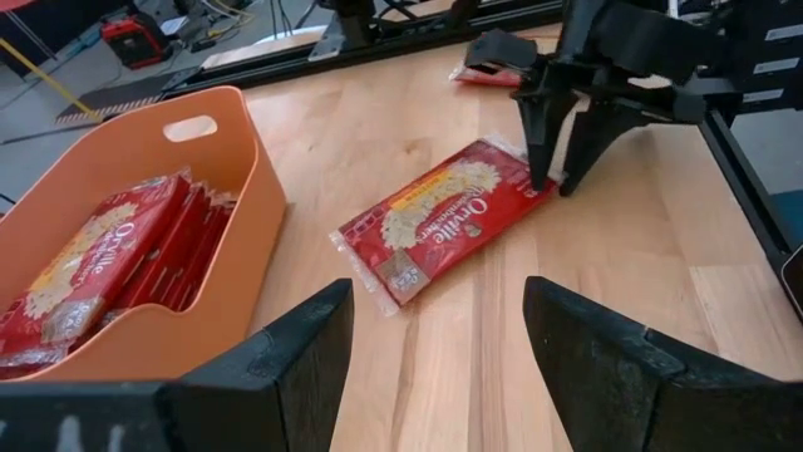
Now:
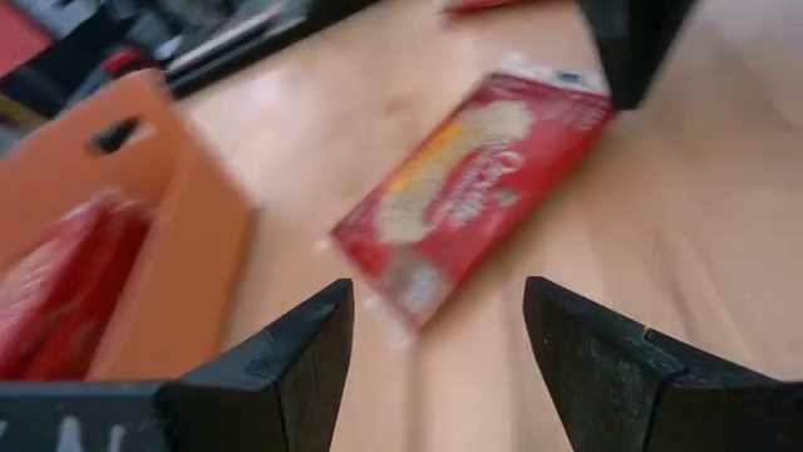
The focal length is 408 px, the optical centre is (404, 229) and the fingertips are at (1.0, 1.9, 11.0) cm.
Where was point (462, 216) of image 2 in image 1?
[441, 236]
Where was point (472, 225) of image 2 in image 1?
[447, 244]
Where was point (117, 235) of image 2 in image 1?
[187, 208]
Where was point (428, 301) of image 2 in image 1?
[409, 289]
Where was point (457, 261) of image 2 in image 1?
[433, 266]
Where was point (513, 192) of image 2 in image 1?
[477, 228]
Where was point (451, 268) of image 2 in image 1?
[428, 269]
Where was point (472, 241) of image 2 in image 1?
[445, 255]
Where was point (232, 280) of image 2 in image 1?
[267, 257]
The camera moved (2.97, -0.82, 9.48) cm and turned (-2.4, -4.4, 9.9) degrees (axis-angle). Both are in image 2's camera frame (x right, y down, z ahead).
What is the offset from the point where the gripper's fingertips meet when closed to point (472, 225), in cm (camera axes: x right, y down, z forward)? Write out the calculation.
In image 1: (447, 244)
Lens distortion: small
With the camera's turn undone = (447, 244) rotated by (2.4, 4.4, -9.9) degrees = (479, 217)
Shift in y = 217 - 225 = -8 px, too small to triangulate
Estimated depth ≈ 20.0 cm
Right of the camera = (x - centre x) · depth / focal length = (472 - 404) · 20.0 / 408 = 3.3 cm
Down from the camera = (y - centre y) · depth / focal length = (225 - 229) · 20.0 / 408 = -0.2 cm
From the fingertips = (right, down, depth) - fingertips = (3.3, -0.2, 20.0) - (1.0, 1.9, 11.0) = (2.3, -2.1, 9.0) cm
Between the fingers? no
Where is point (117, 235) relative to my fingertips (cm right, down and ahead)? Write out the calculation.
In image 1: (187, 208)
Lens distortion: small
With the camera's turn undone = (187, 208) rotated by (2.4, 4.4, -9.9) degrees = (224, 226)
Shift in x = 224 - 117 = 107 px
Pixels from centre = 224 - 404 = -180 px
Depth = (focal length · move right - pixels from centre · move ahead) / shift = (408 · 2.97 - (-180) · 9.48) / 107 = (1211.76 - (-1706.4)) / 107 = 2918.16 / 107 = 27.3 cm
Right of the camera ≈ -19.5 cm
Down from the camera ≈ 0.4 cm
From the fingertips = (right, down, depth) - fingertips = (-19.5, 0.4, 27.3) - (1.0, 1.9, 11.0) = (-20.5, -1.5, 16.3) cm
Between the fingers? no
